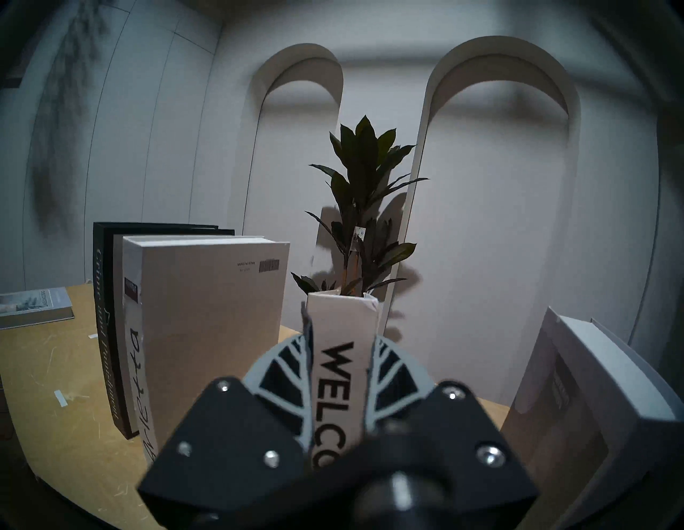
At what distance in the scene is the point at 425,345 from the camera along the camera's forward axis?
5.217 ft

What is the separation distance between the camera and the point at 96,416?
28.1 cm

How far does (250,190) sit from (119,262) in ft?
6.43

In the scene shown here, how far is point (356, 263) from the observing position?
4.653 ft

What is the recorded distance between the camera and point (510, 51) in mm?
1167

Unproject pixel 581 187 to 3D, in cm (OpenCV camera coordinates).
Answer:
(113.5, -37.0, 102.0)

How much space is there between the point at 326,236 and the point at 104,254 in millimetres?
1396

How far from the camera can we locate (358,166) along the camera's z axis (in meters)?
1.15

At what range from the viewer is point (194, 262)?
204 mm

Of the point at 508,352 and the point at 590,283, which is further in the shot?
the point at 508,352

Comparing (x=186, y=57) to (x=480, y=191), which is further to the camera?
(x=186, y=57)

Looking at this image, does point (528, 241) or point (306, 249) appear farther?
point (306, 249)

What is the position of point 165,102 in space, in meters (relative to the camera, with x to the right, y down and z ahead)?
(-1.235, -1.177, 1.616)

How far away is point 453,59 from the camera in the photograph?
127.1 cm

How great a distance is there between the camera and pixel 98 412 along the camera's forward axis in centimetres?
28.9

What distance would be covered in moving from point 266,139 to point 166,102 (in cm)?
77.3

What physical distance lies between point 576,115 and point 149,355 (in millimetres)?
1773
